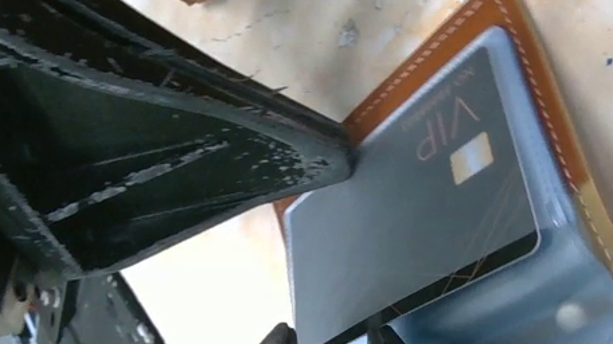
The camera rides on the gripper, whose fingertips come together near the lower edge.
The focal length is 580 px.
Distance from the fingertips to the dark grey credit card near <422, 223>: 37mm.
